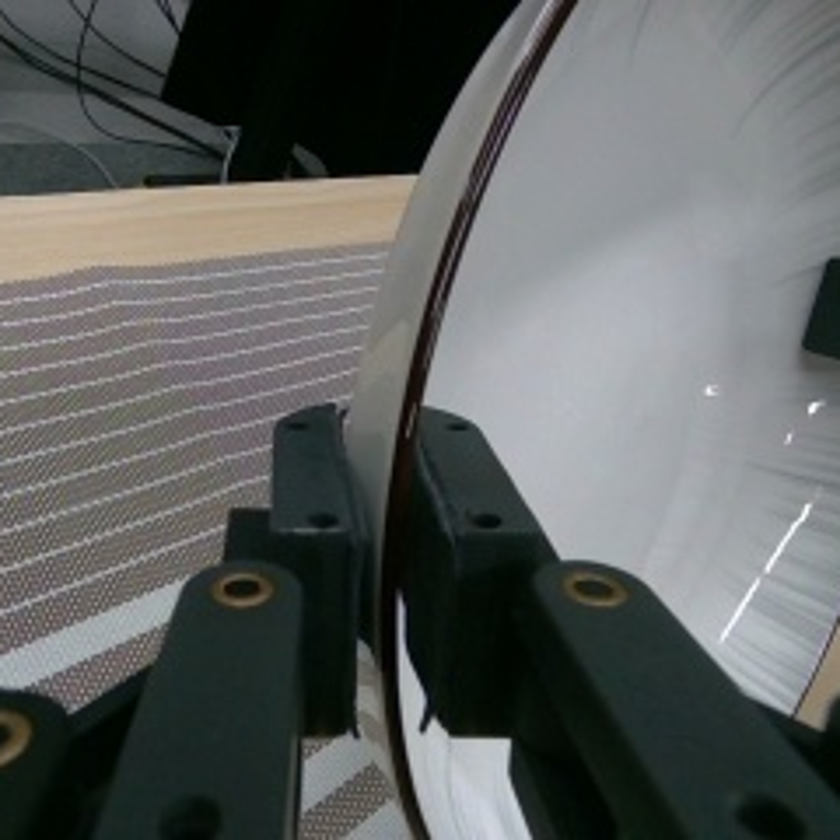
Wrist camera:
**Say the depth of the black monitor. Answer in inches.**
53.7 inches

